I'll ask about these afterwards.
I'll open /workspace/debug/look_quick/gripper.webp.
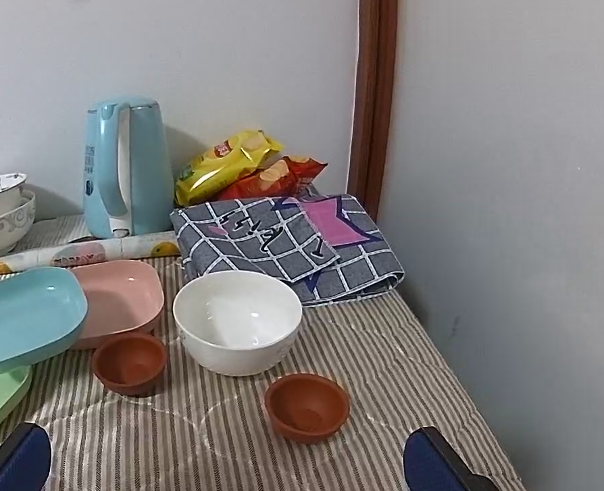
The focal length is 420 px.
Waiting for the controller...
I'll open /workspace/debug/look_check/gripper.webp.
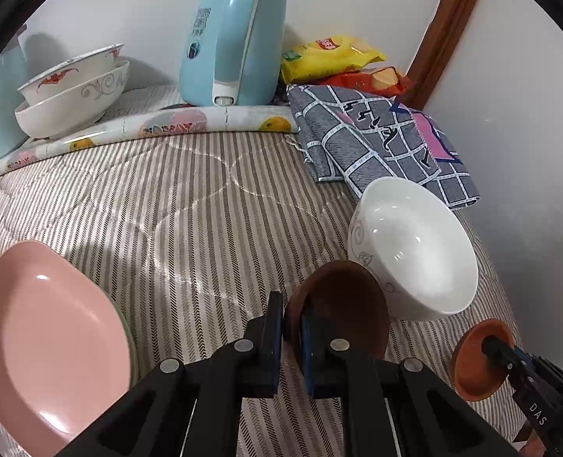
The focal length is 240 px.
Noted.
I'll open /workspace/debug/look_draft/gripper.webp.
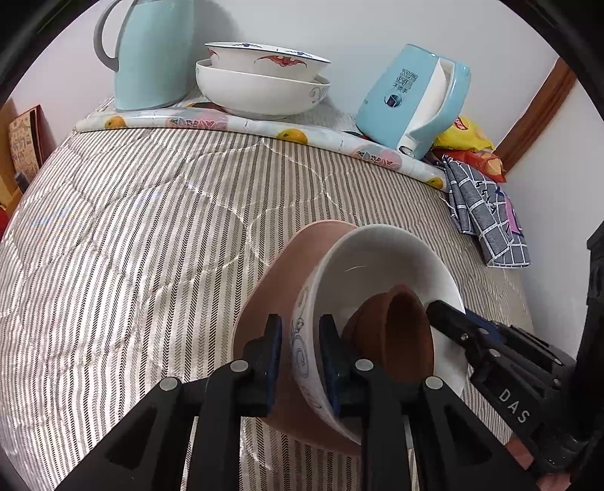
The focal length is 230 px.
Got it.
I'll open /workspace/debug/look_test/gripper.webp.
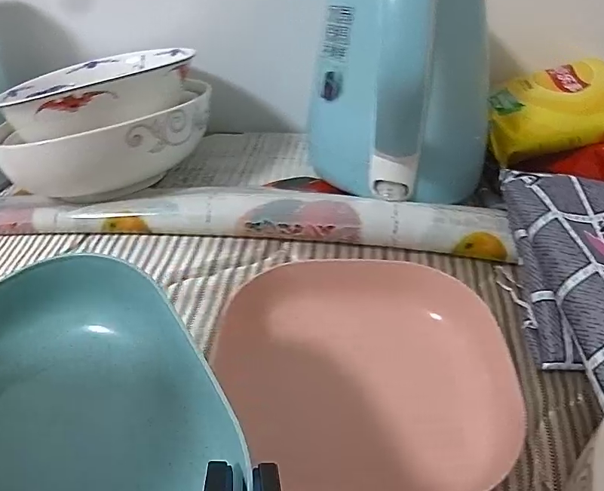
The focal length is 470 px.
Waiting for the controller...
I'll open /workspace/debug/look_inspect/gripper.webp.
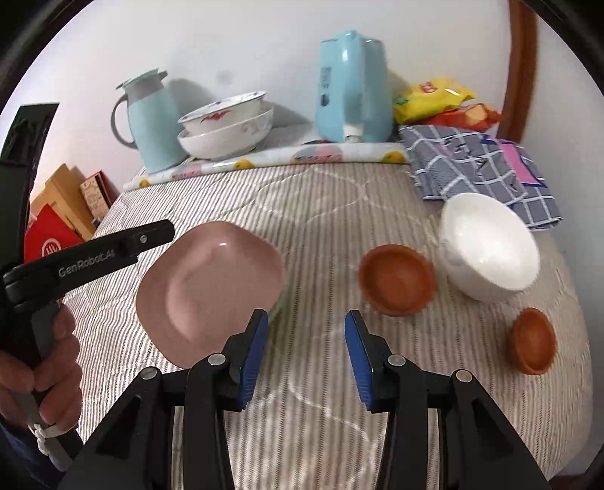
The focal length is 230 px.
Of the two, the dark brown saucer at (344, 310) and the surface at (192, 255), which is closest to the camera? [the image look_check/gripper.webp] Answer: dark brown saucer at (344, 310)
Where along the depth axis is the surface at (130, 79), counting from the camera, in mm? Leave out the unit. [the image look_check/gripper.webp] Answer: 307
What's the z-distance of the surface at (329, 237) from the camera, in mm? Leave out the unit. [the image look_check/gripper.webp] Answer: 209
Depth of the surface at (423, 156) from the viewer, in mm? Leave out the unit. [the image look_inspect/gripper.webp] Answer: 268
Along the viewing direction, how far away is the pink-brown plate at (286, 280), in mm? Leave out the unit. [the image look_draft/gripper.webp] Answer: 121
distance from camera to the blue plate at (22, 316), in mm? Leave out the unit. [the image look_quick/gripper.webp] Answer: 365
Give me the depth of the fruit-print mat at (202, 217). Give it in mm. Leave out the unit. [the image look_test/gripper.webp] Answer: 313
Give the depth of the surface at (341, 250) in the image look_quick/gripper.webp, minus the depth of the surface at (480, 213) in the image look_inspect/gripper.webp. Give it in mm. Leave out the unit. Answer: 339
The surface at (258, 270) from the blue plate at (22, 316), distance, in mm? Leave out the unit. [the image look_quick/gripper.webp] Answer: 272
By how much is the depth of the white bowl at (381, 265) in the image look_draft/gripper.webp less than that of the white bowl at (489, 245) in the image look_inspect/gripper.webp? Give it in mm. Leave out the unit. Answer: 71
